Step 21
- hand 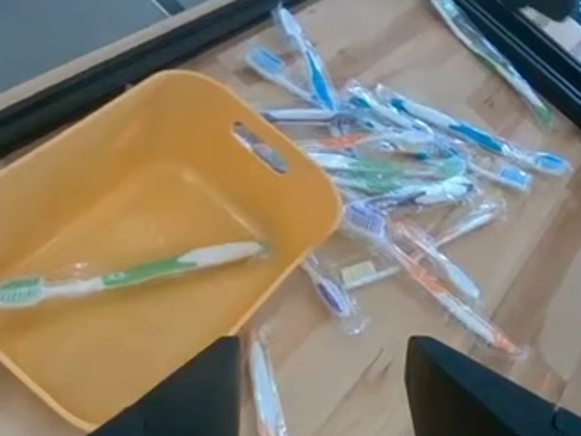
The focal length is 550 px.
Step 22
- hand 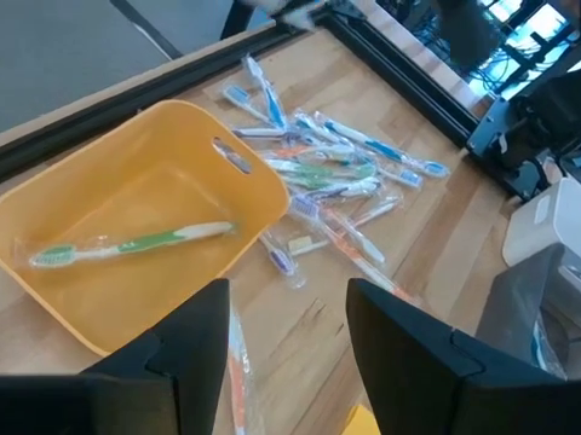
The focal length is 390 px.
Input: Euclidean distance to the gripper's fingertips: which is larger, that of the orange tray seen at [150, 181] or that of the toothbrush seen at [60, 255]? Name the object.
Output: The orange tray
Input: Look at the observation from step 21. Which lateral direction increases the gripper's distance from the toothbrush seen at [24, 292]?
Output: Right
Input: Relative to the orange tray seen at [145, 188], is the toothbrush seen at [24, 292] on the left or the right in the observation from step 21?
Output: Left
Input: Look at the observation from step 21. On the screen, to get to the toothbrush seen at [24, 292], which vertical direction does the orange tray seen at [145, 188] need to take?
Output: Down
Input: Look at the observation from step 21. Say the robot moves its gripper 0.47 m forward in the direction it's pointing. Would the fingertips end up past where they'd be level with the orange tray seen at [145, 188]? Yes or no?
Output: Yes
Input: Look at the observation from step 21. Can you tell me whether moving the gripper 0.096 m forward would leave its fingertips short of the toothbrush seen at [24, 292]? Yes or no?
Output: Yes
